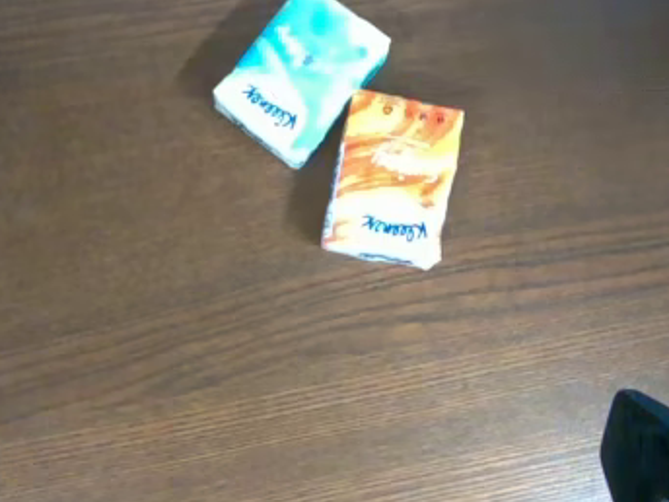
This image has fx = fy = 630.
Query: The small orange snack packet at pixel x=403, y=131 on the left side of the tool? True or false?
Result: False
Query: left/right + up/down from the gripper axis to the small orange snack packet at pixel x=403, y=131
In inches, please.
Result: Right by 1.9 in, down by 1.0 in
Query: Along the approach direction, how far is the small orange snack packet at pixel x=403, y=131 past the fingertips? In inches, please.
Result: Approximately 8.1 in
